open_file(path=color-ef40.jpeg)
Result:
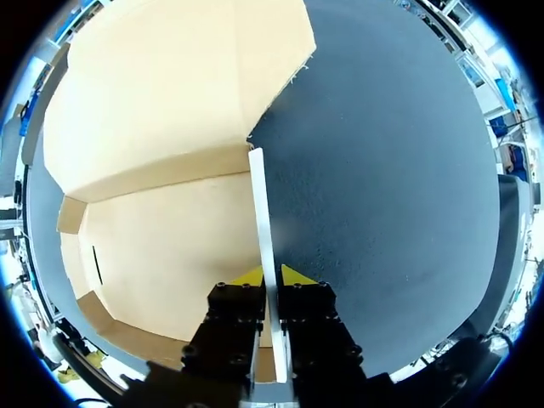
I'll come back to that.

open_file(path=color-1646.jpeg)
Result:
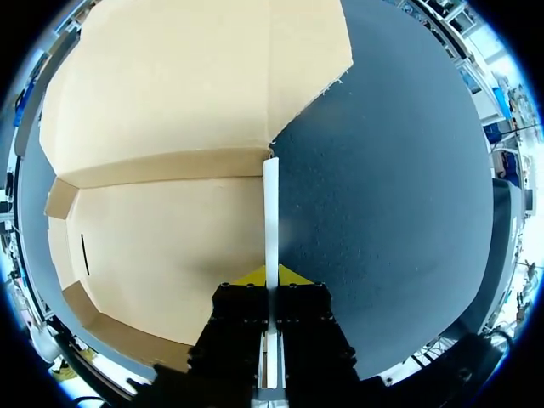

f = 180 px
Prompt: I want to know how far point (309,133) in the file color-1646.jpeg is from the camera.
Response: approximately 113 millimeters

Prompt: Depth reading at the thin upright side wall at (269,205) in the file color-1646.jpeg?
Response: approximately 75 millimeters

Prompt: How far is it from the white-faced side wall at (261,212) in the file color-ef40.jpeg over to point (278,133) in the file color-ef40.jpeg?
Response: approximately 66 millimeters

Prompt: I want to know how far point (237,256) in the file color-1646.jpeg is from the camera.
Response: approximately 108 millimeters

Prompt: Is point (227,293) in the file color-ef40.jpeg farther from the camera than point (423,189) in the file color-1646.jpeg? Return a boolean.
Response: false

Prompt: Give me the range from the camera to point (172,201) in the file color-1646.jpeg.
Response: approximately 103 millimeters

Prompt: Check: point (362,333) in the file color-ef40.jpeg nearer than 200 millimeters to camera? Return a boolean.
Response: true

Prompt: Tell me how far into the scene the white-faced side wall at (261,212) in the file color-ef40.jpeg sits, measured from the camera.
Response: approximately 79 millimeters

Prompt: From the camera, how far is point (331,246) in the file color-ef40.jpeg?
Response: approximately 116 millimeters

